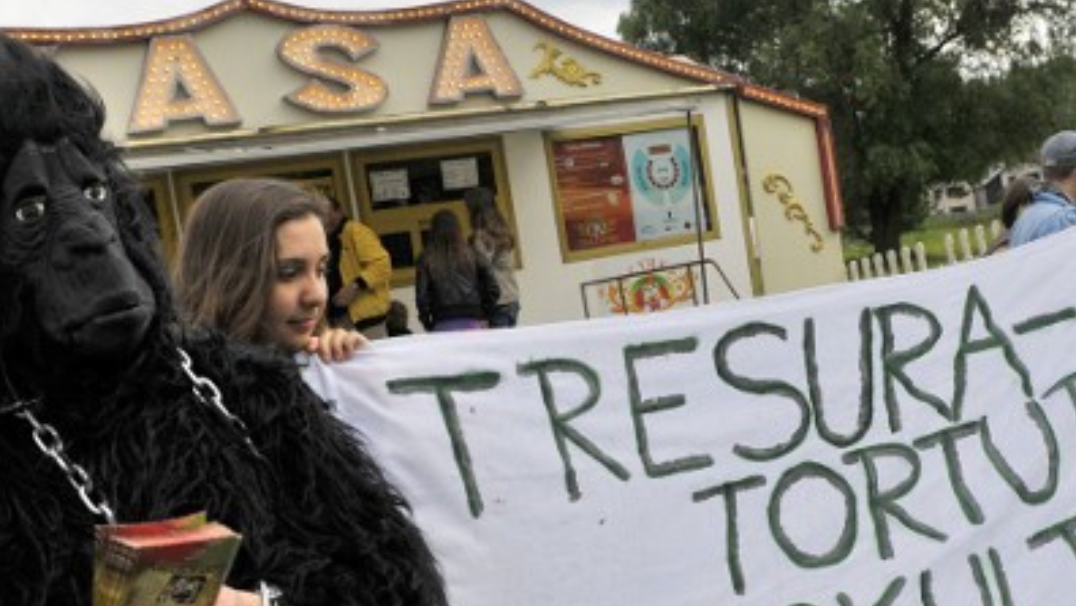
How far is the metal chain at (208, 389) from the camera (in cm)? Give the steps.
Endpoints: (178, 359), (249, 438)
True span ~ 12.7 cm
Span in the image = sqrt((249 - 178)**2 + (438 - 359)**2) = 106 px
Focal length ~ 1290 px
Distance from the camera = focal length * true span / span in the image = 1290 * 12.7 / 106 = 154.6 cm
